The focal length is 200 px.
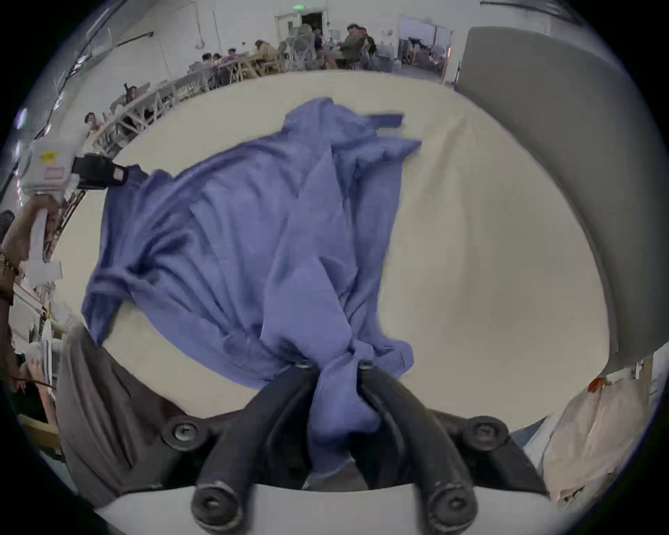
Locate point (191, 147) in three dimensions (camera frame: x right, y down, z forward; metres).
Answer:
(-0.336, -0.282, 0.327)

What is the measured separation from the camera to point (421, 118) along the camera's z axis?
0.362 metres

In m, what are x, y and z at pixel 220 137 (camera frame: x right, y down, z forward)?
(-0.255, -0.292, 0.331)

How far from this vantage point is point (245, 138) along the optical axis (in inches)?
12.20

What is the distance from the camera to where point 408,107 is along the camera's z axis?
0.403m

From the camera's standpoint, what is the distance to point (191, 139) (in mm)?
357

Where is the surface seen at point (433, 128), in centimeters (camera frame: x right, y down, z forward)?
(22.2, -31.2, 33.5)

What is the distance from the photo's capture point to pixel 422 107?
417 millimetres

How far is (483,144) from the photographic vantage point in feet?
1.077

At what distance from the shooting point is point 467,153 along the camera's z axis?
292 millimetres

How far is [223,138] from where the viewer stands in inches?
12.80

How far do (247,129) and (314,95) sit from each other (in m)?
0.274

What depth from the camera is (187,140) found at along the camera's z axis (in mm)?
359
